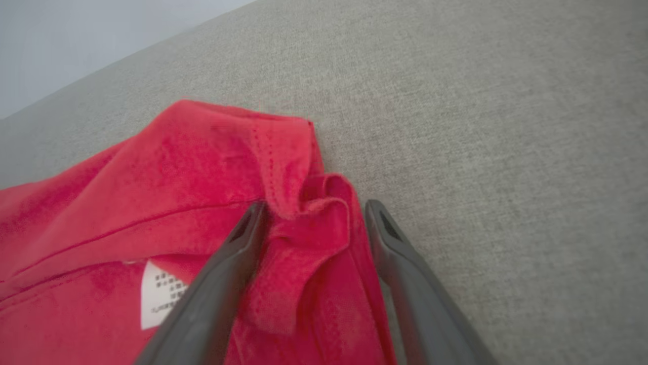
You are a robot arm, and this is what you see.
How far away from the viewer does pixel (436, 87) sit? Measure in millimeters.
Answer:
120
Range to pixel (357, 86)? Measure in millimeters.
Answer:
135
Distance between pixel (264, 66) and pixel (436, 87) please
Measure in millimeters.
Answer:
115
